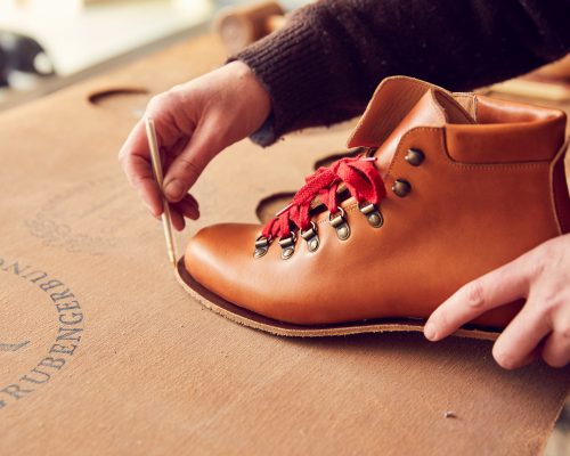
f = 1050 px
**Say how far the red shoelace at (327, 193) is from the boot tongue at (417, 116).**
9.2 cm

